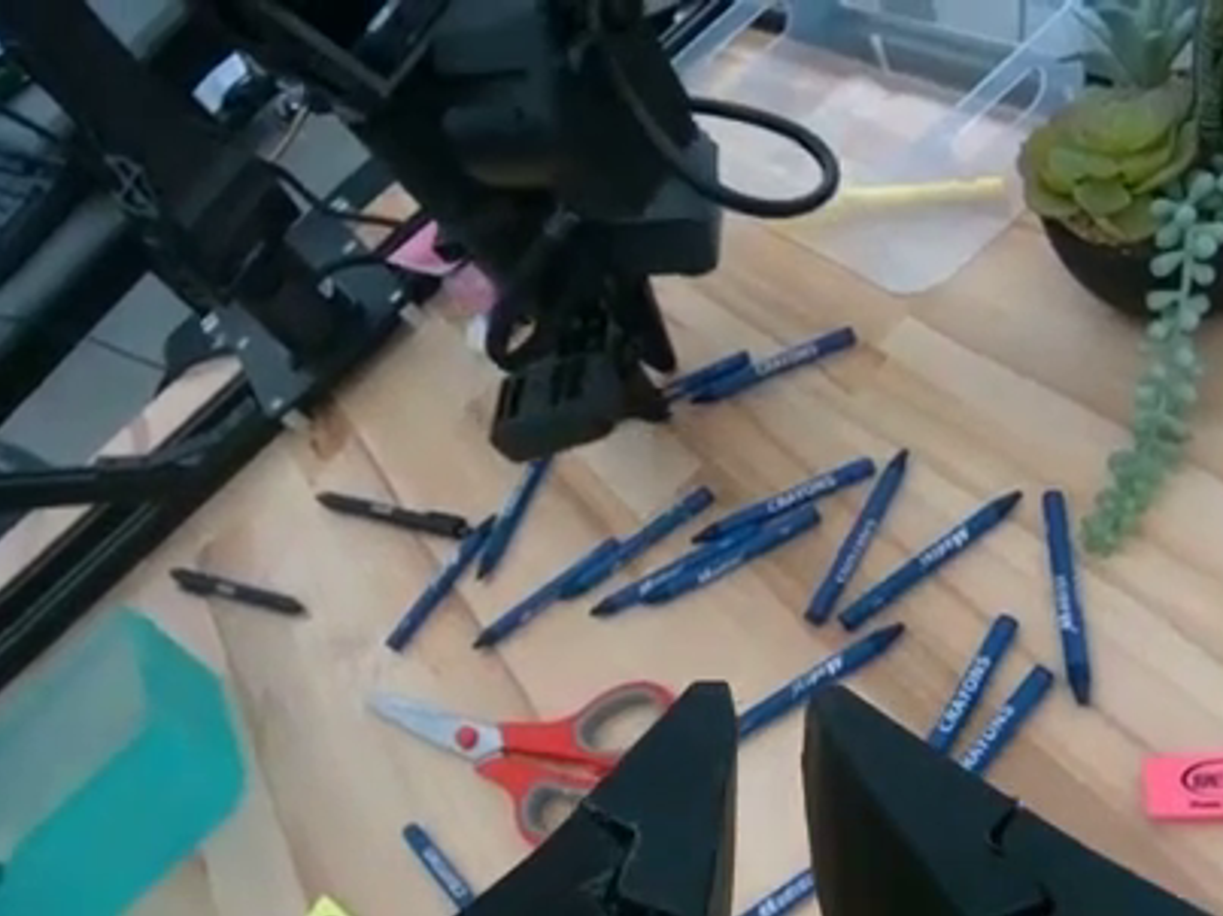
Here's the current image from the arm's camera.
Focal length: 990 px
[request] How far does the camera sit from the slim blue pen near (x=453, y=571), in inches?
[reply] 20.2 inches
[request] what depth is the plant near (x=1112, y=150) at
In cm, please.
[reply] 36.1 centimetres
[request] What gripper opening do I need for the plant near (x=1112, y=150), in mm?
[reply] 58 millimetres
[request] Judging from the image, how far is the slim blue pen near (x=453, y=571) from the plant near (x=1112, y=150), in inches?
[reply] 14.0 inches
